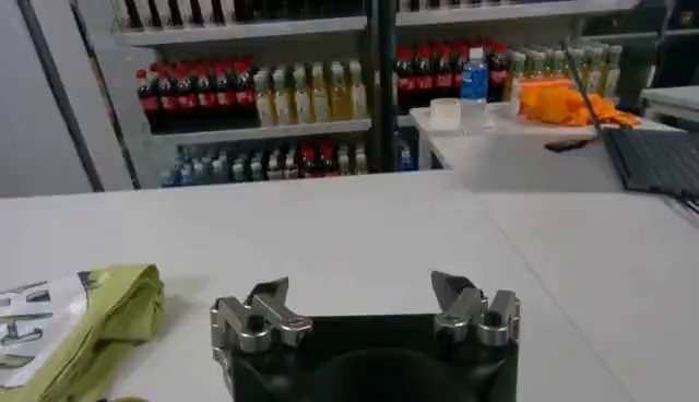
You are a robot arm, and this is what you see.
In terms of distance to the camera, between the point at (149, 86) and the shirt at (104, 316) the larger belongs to the point at (149, 86).
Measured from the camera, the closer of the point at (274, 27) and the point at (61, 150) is the point at (274, 27).
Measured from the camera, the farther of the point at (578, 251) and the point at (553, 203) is the point at (553, 203).
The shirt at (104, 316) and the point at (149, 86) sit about 48.3 inches from each other.
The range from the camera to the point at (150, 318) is 14.2 inches.
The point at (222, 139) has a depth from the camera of 52.5 inches.
